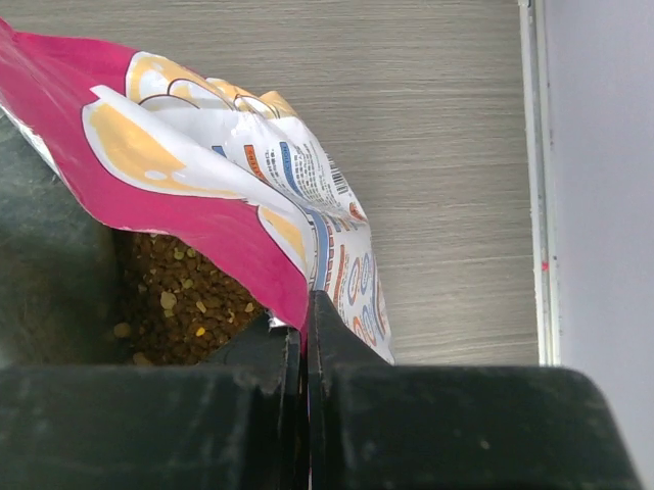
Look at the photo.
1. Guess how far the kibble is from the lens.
About 40.7 centimeters
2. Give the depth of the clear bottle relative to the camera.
Not in this picture
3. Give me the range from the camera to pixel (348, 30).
About 45.0 centimeters
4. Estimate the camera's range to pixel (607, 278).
About 43.7 centimeters
